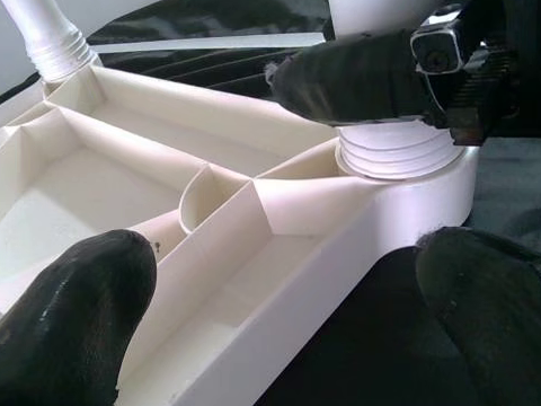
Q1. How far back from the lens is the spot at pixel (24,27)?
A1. 0.349 m

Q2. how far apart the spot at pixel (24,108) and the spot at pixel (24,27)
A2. 0.063 m

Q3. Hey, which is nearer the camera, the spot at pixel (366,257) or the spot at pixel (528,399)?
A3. The spot at pixel (528,399)

